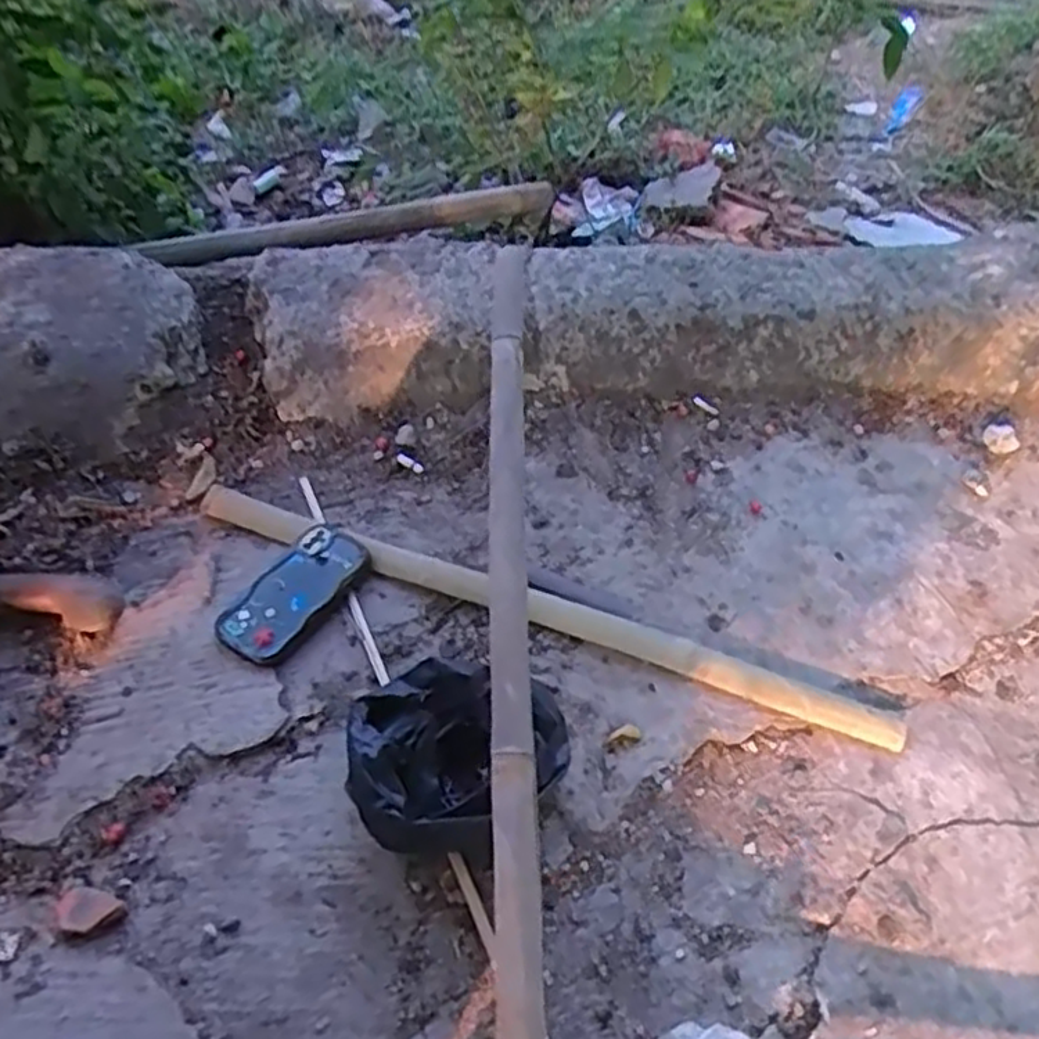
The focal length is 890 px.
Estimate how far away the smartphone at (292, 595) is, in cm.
91.4
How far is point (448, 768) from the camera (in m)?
0.74
